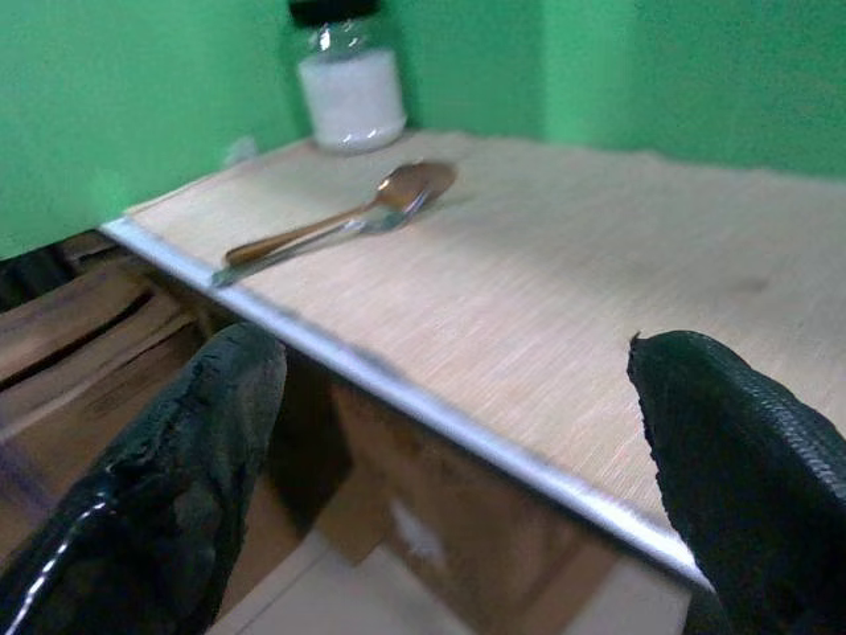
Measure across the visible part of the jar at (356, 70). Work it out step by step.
Real size: about 10.3 cm
Edges: (300, 80), (395, 64)
Size in pixels = sqrt((395 - 300)^2 + (80 - 64)^2) = 96 px
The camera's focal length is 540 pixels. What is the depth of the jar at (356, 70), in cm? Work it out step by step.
Depth = focal length * real size / size in pixels = 540 * 10.3 / 96 = 57.9 cm
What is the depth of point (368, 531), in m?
0.914
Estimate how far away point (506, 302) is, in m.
0.312
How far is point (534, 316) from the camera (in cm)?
29.6
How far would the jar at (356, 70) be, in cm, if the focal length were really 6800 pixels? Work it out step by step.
Depth = focal length * real size / size in pixels = 6800 * 10.3 / 96 = 729.6 cm
